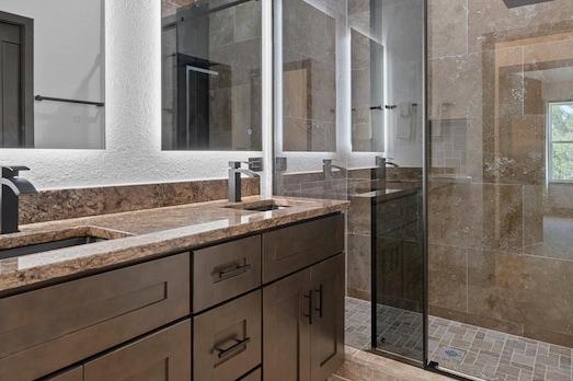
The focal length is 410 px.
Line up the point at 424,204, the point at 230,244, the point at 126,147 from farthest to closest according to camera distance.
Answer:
1. the point at 424,204
2. the point at 126,147
3. the point at 230,244

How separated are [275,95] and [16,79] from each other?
147 cm

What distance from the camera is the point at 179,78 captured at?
201cm

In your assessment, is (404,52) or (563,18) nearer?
(563,18)

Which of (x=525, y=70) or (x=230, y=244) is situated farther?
(x=525, y=70)

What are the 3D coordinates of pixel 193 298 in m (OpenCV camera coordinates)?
(-0.28, 0.33, 1.27)

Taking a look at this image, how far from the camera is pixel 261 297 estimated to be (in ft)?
5.07

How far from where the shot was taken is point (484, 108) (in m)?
2.11

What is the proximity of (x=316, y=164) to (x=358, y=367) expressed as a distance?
1.17m

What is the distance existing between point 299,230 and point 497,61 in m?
1.34

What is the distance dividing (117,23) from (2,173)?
0.81m

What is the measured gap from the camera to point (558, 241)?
1941 millimetres

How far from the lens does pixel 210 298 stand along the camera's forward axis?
133 cm

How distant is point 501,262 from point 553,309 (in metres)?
0.31

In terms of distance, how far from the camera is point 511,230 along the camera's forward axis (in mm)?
2118

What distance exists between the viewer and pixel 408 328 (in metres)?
2.15

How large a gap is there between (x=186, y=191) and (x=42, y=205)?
664 mm

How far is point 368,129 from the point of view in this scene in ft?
7.84

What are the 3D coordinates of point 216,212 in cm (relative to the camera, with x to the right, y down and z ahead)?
(-29, 9, 173)

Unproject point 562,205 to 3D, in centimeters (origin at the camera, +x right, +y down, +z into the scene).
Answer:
(127, 7, 190)

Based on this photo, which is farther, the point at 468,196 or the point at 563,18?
the point at 468,196

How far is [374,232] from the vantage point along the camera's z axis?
2244 mm

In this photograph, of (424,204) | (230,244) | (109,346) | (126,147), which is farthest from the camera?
(424,204)
